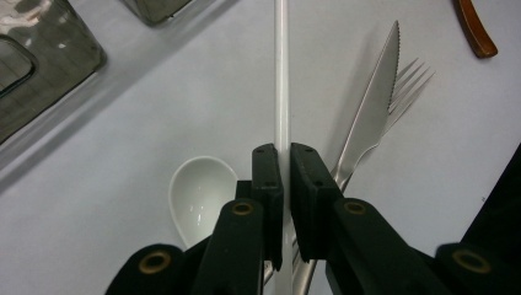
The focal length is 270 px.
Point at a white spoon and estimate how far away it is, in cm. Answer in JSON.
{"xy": [200, 197], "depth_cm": 17.0}
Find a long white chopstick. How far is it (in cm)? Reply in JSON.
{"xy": [282, 74], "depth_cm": 9.9}
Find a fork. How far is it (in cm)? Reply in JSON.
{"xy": [406, 86], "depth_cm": 20.6}
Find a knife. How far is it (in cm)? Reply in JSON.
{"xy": [371, 111], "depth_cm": 18.0}
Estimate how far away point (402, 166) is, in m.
0.19
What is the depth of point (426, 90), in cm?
20.8
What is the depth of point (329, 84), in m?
0.20
